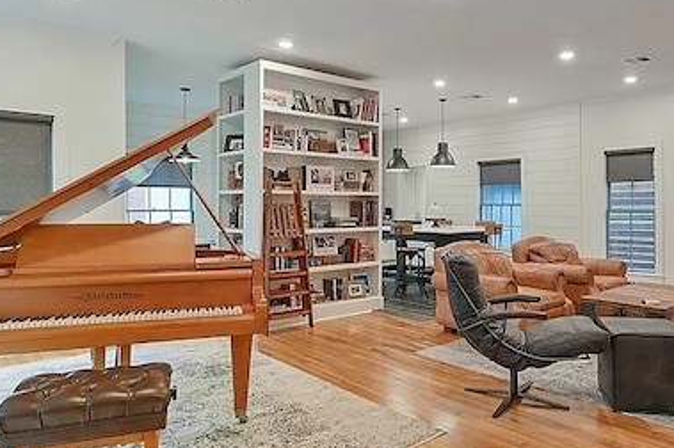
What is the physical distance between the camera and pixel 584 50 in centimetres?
503

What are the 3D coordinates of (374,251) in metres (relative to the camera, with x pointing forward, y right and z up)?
(6.50, 0.50, -0.34)

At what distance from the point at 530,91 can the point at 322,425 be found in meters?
5.72

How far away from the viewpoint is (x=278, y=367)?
4.17 meters

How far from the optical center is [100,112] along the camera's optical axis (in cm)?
517

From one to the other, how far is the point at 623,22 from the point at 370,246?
3694 mm

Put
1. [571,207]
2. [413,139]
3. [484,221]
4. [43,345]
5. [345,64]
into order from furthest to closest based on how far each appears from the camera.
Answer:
[413,139] → [484,221] → [571,207] → [345,64] → [43,345]

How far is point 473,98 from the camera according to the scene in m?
7.56

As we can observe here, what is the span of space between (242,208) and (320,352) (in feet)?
7.18

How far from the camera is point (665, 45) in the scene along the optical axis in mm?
4718

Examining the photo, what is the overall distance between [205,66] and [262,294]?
159 inches

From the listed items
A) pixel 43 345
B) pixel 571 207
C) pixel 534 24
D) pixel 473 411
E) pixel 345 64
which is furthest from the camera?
pixel 571 207

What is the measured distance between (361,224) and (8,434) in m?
4.72

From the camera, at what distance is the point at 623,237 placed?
279 inches

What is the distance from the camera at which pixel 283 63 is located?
583cm

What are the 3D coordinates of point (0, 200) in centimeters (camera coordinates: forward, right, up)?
(479, -277, 20)

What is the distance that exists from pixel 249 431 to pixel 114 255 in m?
1.21

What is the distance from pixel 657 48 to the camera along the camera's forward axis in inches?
191

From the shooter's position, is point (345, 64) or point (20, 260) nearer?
point (20, 260)

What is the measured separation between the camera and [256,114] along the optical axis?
5.60 metres

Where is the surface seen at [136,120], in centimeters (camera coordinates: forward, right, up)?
(818, -290, 154)

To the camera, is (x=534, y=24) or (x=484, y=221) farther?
(x=484, y=221)

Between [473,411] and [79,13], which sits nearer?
[473,411]
